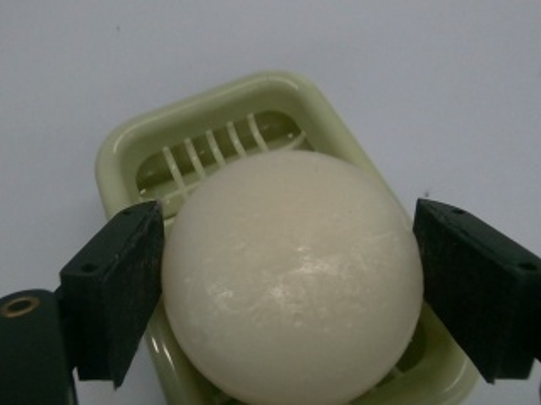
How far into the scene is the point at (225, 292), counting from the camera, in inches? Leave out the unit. 2.8
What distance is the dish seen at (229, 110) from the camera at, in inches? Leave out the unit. 5.3
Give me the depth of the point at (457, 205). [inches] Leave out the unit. 5.9
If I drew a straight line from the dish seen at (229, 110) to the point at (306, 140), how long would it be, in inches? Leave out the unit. 1.2
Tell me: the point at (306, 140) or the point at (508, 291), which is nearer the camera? point at (508, 291)
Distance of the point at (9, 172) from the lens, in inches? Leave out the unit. 6.0
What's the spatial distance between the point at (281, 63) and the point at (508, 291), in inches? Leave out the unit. 5.6
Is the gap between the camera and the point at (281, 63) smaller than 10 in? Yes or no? yes
